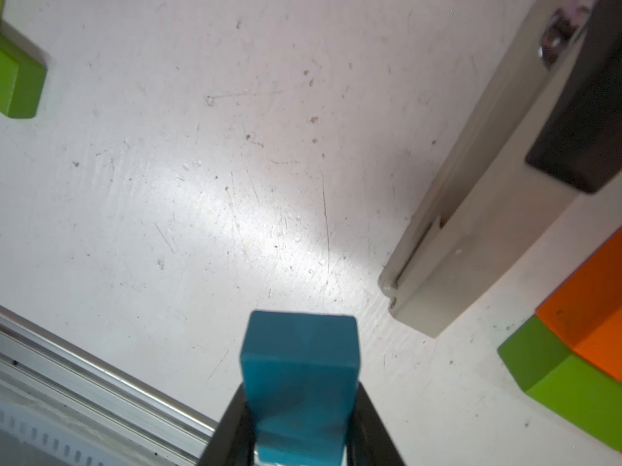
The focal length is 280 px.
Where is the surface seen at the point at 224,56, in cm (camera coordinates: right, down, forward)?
(-4.3, -8.3, 14.3)

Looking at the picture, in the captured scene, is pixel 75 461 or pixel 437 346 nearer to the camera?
pixel 437 346

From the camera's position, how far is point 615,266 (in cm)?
13.6

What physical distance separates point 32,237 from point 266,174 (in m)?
0.17

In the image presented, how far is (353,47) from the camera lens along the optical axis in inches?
5.27

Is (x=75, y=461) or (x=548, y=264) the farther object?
(x=75, y=461)

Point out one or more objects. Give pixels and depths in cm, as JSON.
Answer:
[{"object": "stapler", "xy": [462, 244], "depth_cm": 11.6}, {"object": "blue block", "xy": [297, 358], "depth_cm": 7.3}]

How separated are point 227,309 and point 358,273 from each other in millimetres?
91

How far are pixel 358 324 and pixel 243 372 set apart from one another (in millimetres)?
119

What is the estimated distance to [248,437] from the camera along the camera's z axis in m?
0.08

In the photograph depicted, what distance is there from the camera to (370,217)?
160 millimetres

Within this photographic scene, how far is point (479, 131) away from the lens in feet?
0.43

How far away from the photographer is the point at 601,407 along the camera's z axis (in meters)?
0.14

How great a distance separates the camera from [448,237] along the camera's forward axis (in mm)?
118

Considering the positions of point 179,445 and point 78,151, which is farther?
point 179,445

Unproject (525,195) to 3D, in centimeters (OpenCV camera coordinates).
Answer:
(7.6, -1.2, 10.2)

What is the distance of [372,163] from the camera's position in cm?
15.0

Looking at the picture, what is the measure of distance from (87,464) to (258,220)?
0.970 ft
